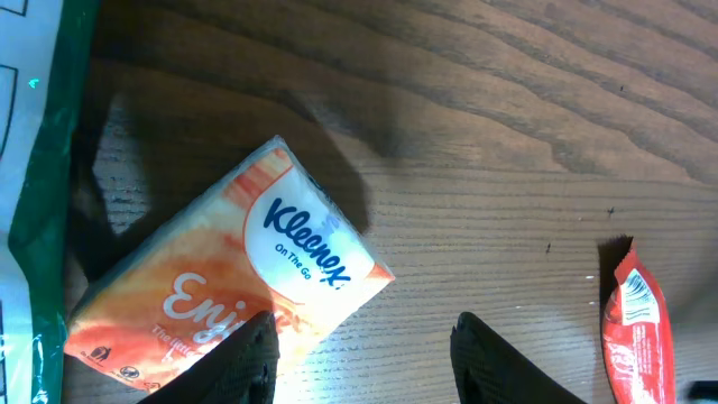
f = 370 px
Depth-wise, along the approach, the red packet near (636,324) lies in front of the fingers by 2.7 in.
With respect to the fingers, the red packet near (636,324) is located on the right.
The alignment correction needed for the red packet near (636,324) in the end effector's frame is 5.6 in to the right and 2.6 in down.
